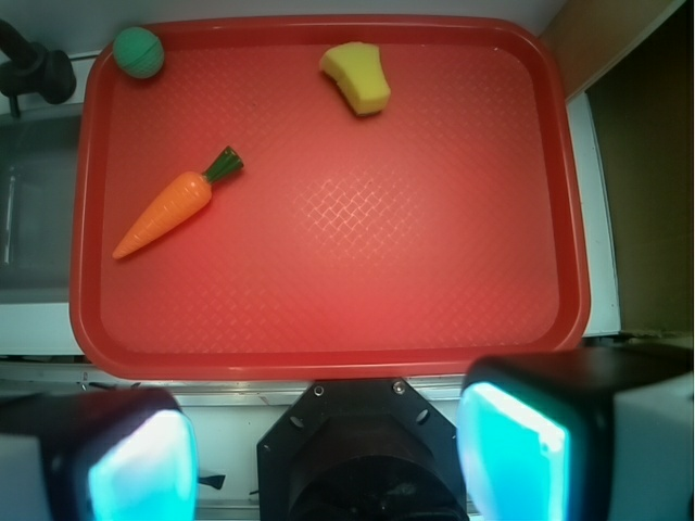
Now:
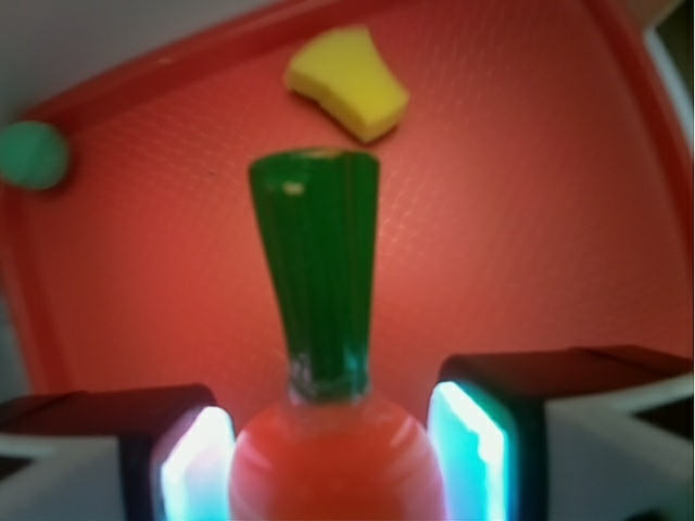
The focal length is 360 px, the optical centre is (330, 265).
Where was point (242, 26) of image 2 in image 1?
[304, 22]
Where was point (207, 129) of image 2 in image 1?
[260, 77]
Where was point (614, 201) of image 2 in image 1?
[507, 202]
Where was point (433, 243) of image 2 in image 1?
[382, 192]
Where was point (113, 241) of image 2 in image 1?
[171, 127]
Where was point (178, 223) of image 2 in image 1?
[220, 128]
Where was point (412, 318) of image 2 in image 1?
[354, 235]
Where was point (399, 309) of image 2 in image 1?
[347, 227]
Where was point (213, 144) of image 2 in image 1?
[260, 87]
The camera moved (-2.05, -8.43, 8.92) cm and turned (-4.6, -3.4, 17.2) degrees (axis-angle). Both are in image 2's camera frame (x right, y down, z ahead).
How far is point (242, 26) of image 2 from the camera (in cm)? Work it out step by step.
In image 1: (304, 22)
Lens distortion: too large to triangulate
Estimated depth: about 19.1 cm
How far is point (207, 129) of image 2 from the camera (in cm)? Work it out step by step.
In image 1: (260, 77)
Lens distortion: small
With the camera's turn undone = (260, 77) rotated by (4.6, 3.4, -17.2) degrees = (221, 69)
Shift in y = 69 - 129 = -60 px
Pixels from centre = 69 - 265 = -196 px
Depth = (focal length * move down - pixels from centre * move ahead) / shift = (360 * (-8.43) - (-196) * 8.92) / (-60) = (-3034.8 - (-1748.32)) / (-60) = -1286.48 / (-60) = 21.4 cm
